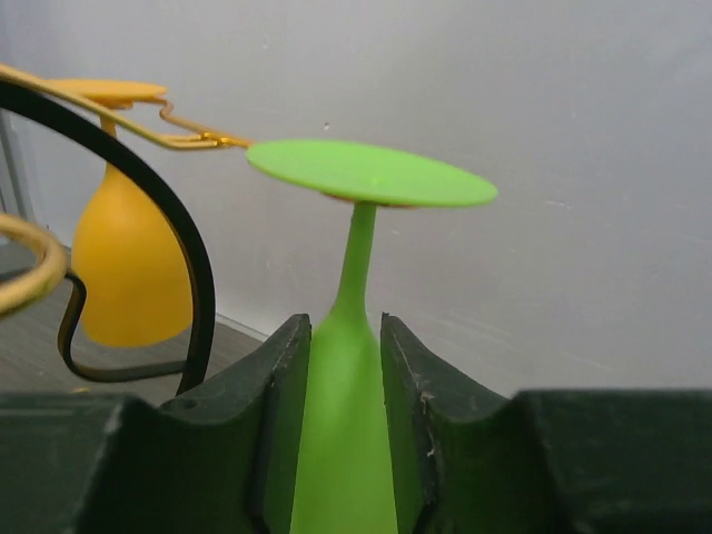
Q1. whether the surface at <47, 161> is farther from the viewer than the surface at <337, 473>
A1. Yes

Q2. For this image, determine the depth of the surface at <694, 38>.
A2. 0.253m

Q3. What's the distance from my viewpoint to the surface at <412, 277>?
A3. 0.396m

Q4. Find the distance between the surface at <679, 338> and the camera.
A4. 0.315m

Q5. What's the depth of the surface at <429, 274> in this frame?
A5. 0.386m

